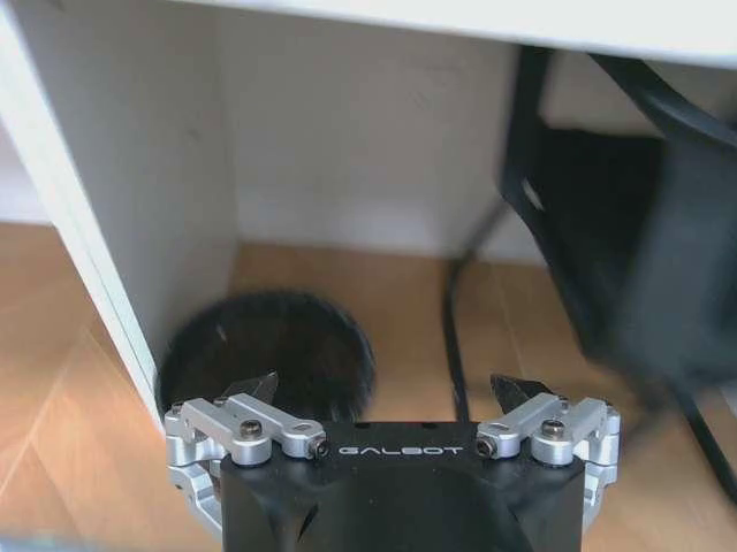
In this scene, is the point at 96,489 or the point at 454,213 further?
the point at 454,213

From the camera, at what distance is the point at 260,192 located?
0.936m

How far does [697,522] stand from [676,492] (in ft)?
0.150

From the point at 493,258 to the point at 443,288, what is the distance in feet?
0.535

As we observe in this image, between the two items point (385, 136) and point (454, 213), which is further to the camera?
point (454, 213)

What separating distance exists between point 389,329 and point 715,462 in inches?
24.48

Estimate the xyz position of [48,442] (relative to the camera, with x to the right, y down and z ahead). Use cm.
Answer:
(-48.0, 24.9, 68.3)

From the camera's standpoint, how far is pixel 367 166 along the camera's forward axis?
0.891 metres

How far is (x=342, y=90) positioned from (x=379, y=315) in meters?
0.433

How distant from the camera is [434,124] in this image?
2.717 feet

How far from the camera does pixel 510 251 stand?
105.0 cm

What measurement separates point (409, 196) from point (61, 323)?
0.714 metres

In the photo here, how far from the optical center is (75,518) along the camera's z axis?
0.616 meters

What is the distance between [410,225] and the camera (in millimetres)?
996

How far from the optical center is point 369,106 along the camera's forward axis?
80.3 centimetres

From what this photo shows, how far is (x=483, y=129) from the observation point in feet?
2.736

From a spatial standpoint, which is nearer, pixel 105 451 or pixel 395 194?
pixel 105 451

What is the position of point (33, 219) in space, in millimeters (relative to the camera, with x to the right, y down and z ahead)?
(-742, -138, 1008)

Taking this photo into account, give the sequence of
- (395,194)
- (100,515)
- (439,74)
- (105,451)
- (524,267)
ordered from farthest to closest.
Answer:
(524,267) > (395,194) > (439,74) > (105,451) > (100,515)

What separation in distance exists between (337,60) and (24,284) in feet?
2.445

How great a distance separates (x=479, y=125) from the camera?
2.725ft

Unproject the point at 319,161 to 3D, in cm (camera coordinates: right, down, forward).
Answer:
(-8.5, -23.3, 88.5)

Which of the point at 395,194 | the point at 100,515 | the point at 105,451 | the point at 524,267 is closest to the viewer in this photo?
the point at 100,515
